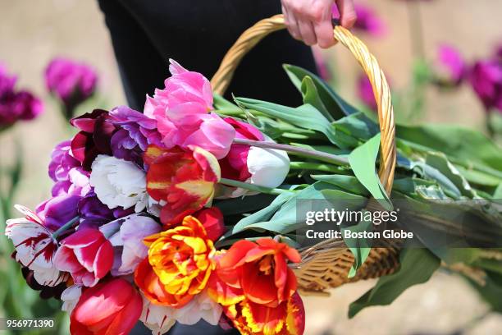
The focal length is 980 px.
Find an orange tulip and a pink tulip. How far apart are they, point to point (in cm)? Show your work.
Orange tulip: at (176, 264), depth ~ 94.0 cm
Pink tulip: at (189, 113), depth ~ 96.5 cm
Difference across the image ~ 14.7 cm
Depth difference = 96.5 - 94.0 = 2.5 cm
Straight-line distance = sqrt(difference across the image**2 + depth difference**2) = sqrt(14.7**2 + 2.5**2) = 14.9 cm
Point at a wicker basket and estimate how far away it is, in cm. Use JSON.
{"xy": [331, 251], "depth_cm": 103.8}
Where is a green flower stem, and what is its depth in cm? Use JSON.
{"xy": [295, 151], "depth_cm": 102.9}
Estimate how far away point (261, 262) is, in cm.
94.5
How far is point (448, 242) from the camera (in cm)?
113.1
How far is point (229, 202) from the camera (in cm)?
104.5
